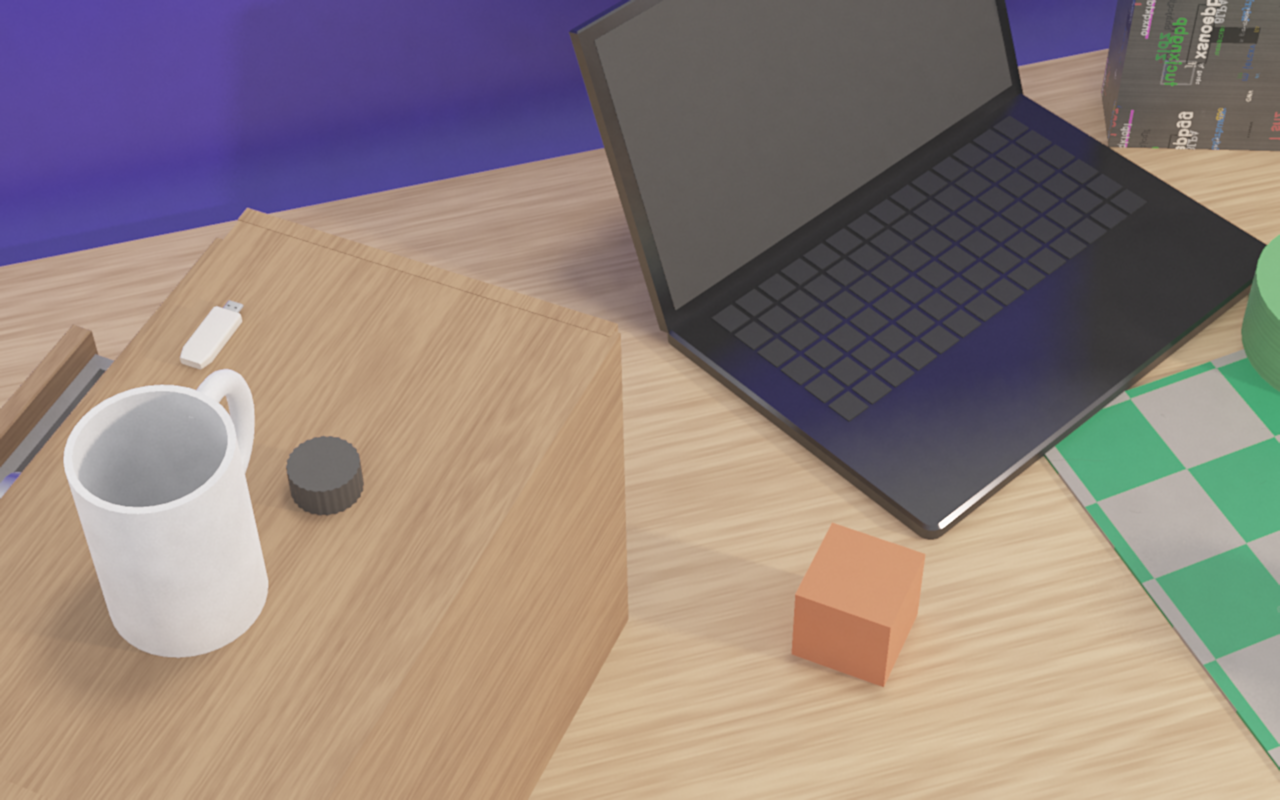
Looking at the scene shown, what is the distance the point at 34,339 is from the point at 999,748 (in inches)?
24.07

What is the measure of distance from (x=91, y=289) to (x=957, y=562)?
54.5 cm

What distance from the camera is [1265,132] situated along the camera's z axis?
1.41m

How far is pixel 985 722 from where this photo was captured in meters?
1.13

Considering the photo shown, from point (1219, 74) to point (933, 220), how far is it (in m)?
0.20

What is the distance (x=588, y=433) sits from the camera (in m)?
1.02

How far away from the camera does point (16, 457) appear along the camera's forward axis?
3.771 feet

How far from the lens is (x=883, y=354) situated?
4.231 feet

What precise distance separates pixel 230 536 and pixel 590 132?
657 mm

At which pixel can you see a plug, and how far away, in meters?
(212, 335), 1.015 meters

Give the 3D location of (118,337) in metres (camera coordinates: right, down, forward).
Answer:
(-0.308, -0.037, 1.325)

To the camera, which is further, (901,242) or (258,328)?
(901,242)

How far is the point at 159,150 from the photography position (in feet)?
4.54

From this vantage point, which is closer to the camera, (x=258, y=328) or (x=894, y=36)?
(x=258, y=328)

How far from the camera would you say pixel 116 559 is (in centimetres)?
86.0

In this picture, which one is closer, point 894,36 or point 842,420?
point 842,420

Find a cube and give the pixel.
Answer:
[857, 604]

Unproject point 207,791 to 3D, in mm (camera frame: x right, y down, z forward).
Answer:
(-166, 150, 859)

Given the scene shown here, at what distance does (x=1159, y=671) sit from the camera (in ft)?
3.79
